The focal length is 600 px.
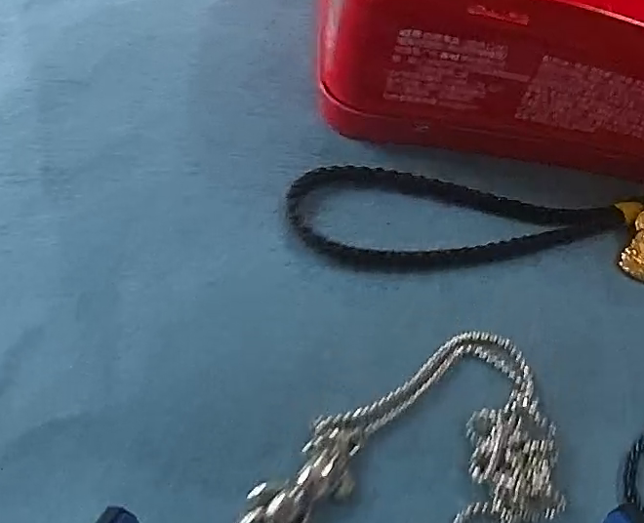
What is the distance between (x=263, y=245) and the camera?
173 millimetres

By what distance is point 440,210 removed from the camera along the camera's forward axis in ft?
0.619

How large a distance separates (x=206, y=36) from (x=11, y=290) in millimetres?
121

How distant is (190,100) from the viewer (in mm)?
201

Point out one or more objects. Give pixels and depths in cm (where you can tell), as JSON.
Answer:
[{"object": "gold pendant", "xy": [439, 222], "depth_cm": 18.6}, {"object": "silver chain necklace", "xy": [514, 460]}]

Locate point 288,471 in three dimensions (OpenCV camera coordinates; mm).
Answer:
(-9, 51, 141)

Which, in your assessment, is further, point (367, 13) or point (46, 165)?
point (46, 165)

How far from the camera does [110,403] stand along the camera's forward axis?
145mm

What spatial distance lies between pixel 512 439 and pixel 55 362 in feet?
0.406

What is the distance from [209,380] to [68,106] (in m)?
0.115

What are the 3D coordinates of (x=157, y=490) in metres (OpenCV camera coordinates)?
(-0.041, 0.054, 0.135)

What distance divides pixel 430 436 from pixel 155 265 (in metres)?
0.089

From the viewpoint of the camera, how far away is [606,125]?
18.6cm

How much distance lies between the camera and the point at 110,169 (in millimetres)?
182

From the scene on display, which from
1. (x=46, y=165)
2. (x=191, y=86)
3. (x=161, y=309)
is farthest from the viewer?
(x=191, y=86)

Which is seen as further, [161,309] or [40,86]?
[40,86]

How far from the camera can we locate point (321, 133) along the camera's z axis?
0.652ft

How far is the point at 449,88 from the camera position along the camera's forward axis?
17.9 centimetres
